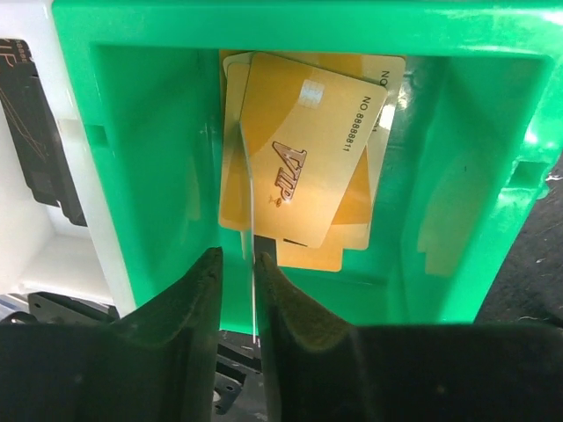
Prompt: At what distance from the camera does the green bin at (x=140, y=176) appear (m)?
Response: 0.122m

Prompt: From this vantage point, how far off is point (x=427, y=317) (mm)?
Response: 139mm

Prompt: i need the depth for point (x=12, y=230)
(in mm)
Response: 211mm

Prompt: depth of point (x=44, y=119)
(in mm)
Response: 181mm

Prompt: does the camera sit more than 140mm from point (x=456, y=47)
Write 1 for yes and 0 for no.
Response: 0

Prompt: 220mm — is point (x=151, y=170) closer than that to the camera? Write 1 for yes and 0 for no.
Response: 1

